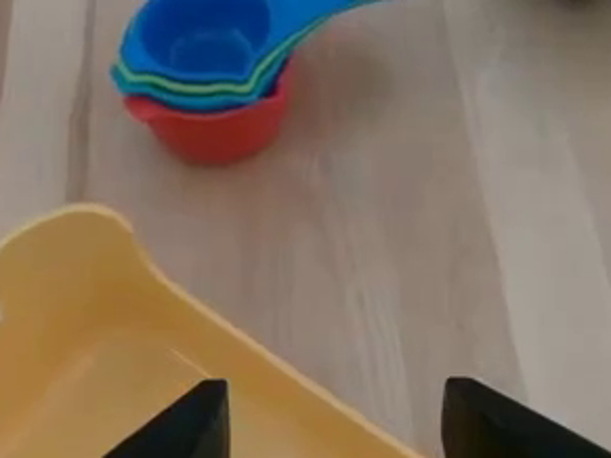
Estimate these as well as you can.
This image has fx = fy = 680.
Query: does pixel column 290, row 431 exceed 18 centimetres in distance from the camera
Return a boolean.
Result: true
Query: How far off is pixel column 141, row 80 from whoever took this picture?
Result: Somewhere near 28.7 centimetres.
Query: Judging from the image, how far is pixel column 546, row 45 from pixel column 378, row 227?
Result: The distance is about 13.8 centimetres.
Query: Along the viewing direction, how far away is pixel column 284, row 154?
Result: About 33.3 centimetres.
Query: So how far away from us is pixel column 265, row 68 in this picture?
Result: The camera is 28.6 centimetres from pixel column 265, row 68.
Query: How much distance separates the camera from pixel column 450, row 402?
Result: Its depth is about 10.3 centimetres.
